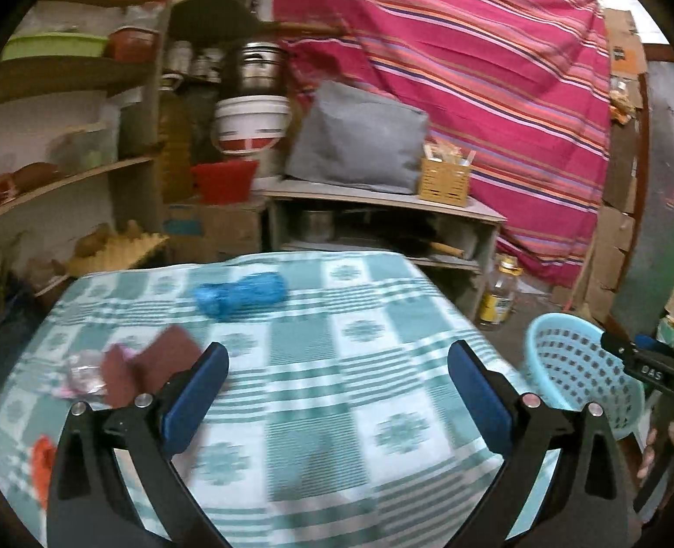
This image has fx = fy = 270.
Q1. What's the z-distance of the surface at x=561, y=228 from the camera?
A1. 1.057 meters.

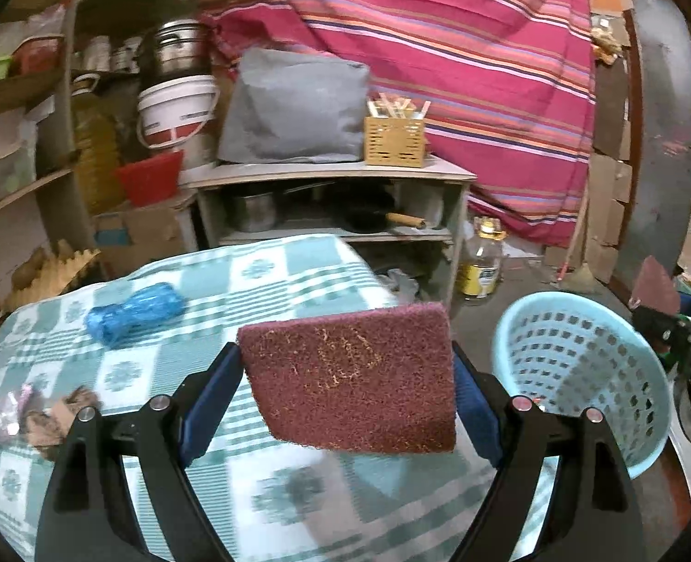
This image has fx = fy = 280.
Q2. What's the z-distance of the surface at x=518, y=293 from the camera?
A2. 1.159 meters.

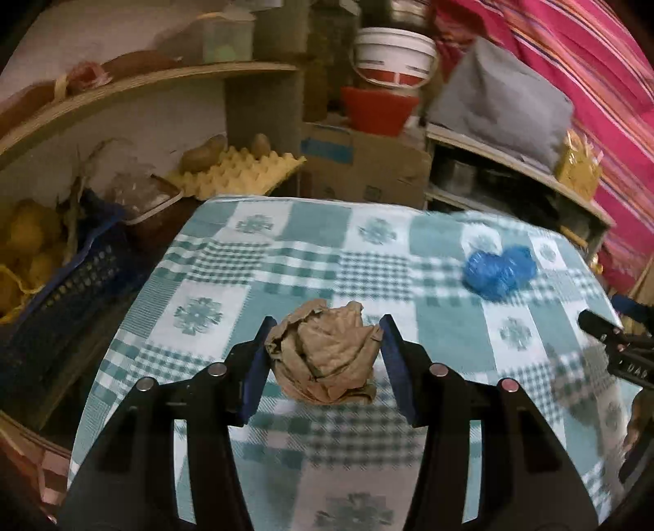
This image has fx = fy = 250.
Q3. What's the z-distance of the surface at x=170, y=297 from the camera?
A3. 0.221 meters.

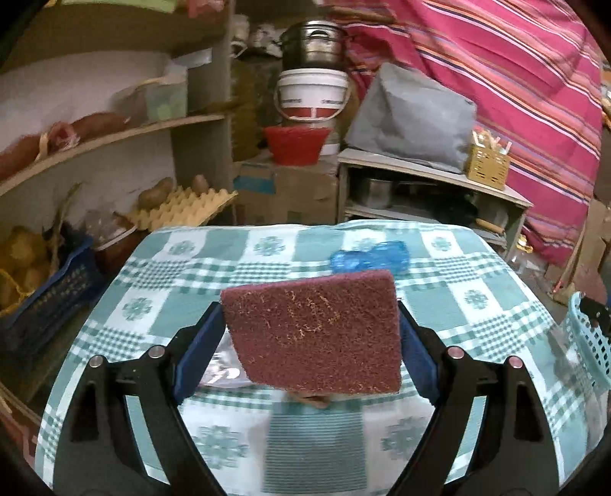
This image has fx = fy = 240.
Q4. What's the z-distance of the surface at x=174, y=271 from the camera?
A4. 0.322 meters.

